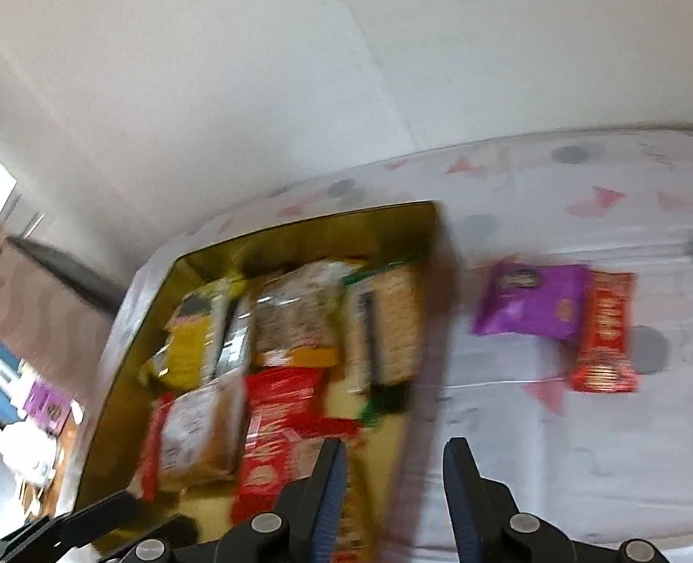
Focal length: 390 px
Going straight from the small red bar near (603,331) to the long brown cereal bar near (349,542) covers 0.168 m.
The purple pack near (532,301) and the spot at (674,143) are 0.236 m apart.
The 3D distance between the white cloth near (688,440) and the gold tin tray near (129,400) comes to 0.402 m.
